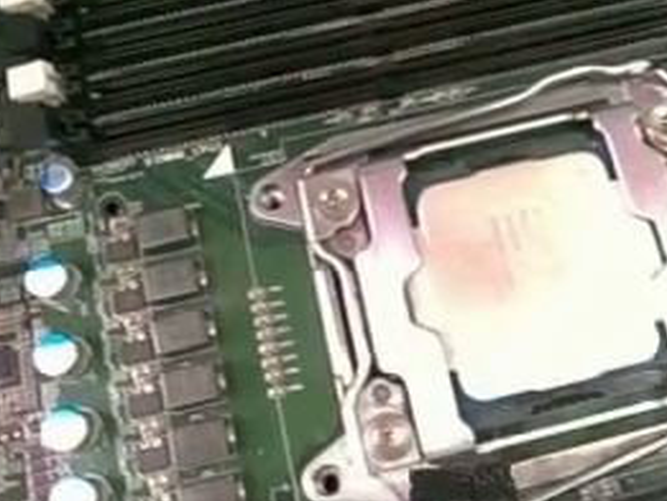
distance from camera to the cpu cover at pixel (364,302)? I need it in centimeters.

The depth is 19.9cm.

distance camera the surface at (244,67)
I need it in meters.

Around 0.213m.

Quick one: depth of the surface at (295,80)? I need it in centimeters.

Close to 21.3cm.

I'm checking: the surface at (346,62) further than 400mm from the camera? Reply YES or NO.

NO

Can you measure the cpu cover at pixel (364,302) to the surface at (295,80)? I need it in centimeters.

My estimate is 5.0cm.

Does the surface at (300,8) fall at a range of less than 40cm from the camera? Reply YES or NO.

YES

